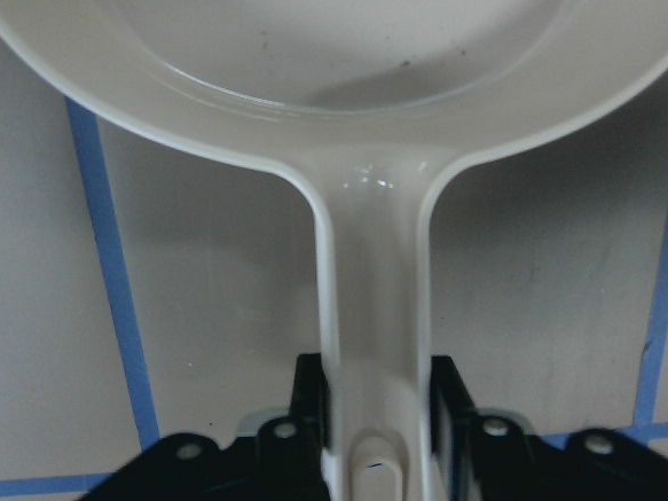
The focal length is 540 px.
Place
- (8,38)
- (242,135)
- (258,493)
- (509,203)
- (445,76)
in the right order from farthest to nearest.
(509,203)
(445,76)
(242,135)
(8,38)
(258,493)

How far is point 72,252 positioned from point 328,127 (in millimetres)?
115

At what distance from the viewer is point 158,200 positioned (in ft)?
0.69

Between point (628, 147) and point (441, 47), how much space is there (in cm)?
8.9

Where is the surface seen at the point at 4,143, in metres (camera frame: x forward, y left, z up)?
(0.202, 0.124, 0.040)

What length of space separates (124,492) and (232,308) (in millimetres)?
140

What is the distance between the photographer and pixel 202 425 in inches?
9.75

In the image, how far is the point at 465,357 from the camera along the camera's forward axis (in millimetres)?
243

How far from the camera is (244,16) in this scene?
189mm

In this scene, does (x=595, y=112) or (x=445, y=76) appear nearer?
(x=595, y=112)

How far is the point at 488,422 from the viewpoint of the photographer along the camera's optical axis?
11.2 centimetres

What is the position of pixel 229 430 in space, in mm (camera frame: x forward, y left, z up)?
(249, 48, -84)

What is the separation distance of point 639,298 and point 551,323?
0.04m

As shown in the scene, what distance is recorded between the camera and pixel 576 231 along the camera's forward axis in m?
0.23

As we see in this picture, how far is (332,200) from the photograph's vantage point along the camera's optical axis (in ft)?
0.50

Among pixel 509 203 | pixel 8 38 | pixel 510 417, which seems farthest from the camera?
pixel 509 203

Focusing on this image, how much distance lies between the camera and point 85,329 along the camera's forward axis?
228 mm

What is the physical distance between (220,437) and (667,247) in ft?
0.71

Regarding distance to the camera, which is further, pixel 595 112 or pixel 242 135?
pixel 242 135

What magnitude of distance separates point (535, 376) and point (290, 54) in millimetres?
178

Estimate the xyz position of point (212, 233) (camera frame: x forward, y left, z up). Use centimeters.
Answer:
(21.8, 4.9, 0.7)

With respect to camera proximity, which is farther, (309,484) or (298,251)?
(298,251)

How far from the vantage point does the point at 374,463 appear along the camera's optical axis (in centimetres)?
15.6
